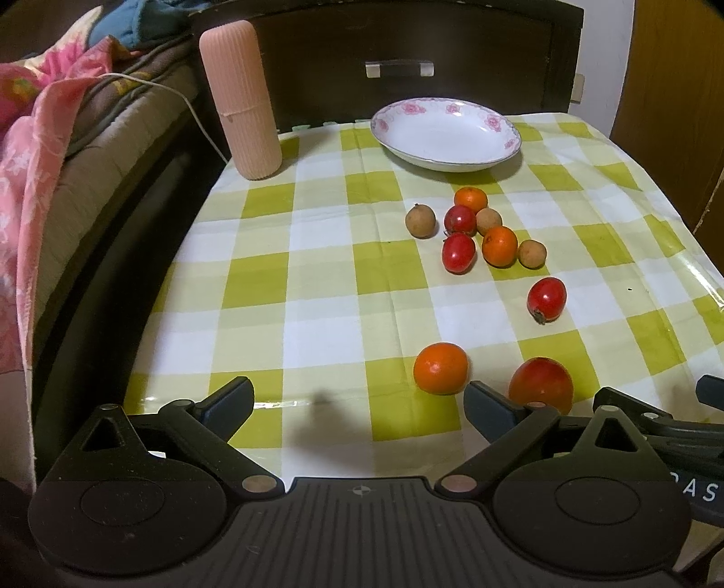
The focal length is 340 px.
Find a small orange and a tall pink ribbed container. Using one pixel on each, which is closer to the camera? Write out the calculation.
Small orange: at (441, 364), depth ≈ 19.7 cm
Tall pink ribbed container: at (230, 48), depth ≈ 23.7 cm
Compare the depths: 19.7 < 23.7
Closer: small orange
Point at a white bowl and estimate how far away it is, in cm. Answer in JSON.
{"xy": [433, 133], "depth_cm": 40.1}
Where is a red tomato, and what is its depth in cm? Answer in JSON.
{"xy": [546, 296], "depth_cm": 22.5}
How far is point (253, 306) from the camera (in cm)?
26.4
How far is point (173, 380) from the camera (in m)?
0.225
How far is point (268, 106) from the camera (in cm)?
31.8
